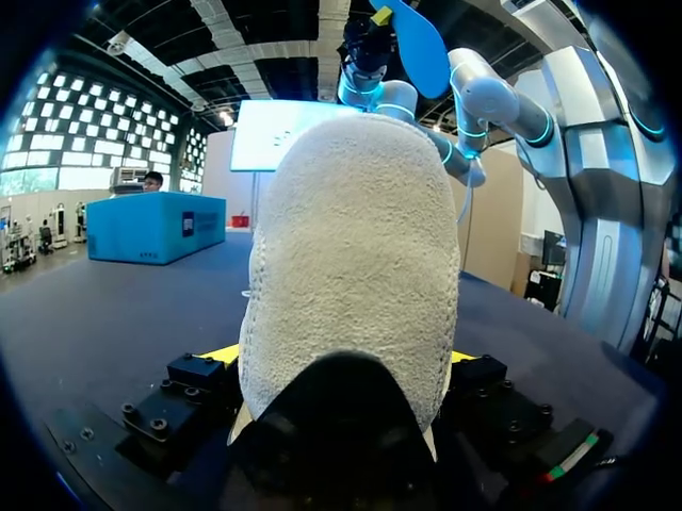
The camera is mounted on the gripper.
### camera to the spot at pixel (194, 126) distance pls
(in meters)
4.57 metres

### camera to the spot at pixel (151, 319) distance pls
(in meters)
0.16 metres

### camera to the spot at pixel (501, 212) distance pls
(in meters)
2.16 metres

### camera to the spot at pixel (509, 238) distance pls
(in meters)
2.23 metres

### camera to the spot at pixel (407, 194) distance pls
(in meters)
0.06 metres

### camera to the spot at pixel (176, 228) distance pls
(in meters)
0.37 metres

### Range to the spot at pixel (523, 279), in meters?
2.14 metres

